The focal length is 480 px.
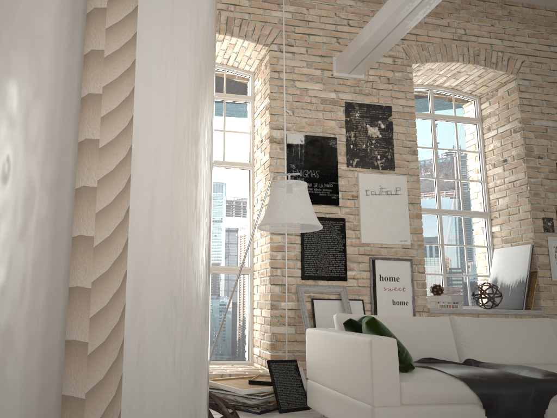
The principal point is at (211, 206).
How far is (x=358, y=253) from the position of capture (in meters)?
5.27

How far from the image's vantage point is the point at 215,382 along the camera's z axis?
421 cm

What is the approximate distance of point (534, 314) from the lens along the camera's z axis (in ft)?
18.0

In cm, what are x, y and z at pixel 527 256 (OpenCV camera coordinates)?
(369, 59, 567)

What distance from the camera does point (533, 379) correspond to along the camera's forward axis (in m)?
3.05

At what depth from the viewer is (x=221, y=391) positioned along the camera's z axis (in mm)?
4083

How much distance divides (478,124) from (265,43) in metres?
3.34

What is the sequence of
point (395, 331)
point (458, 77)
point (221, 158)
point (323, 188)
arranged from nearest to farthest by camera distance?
point (395, 331) < point (323, 188) < point (221, 158) < point (458, 77)

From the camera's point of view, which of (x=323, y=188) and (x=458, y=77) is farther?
(x=458, y=77)

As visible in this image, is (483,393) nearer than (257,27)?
Yes

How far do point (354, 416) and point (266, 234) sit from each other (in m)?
2.43

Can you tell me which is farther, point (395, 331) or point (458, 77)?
point (458, 77)

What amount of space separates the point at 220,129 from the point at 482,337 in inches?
140

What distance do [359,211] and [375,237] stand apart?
316 millimetres

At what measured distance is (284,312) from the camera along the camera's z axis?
4.99 m

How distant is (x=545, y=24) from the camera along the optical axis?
633cm

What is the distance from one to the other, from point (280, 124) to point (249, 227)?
1263mm

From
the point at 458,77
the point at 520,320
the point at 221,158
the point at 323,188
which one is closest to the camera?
the point at 520,320

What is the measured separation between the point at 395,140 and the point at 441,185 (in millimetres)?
1298

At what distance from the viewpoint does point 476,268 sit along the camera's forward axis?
20.5ft

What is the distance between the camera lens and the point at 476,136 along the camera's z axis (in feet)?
21.8

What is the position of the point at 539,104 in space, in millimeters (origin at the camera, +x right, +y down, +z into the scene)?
(4101, -1272, 6069)

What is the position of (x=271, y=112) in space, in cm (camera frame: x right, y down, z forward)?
(66, -104, 538)
